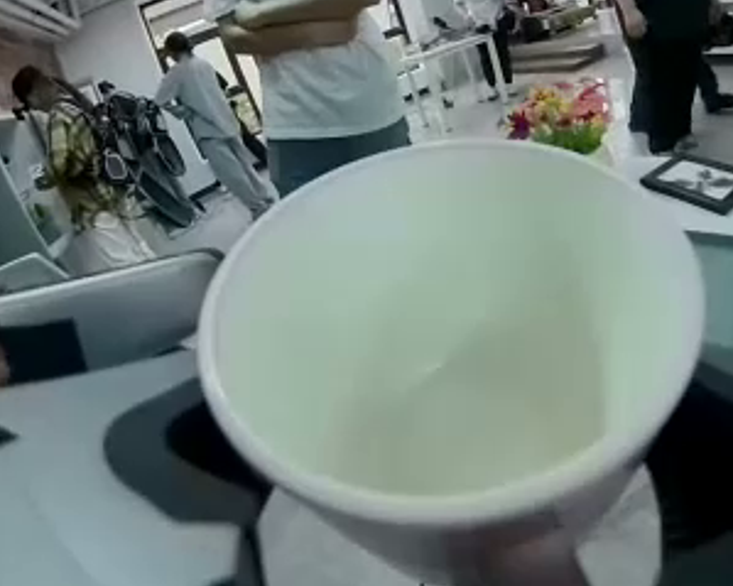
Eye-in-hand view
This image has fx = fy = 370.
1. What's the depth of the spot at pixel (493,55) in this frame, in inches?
approximately 114.2 in
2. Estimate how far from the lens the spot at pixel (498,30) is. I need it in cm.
approximately 275.6 cm
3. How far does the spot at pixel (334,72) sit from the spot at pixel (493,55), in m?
approximately 3.102 m
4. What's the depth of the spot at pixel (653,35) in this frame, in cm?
approximately 96.5 cm
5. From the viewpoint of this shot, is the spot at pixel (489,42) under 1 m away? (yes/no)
no
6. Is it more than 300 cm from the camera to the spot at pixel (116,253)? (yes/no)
no
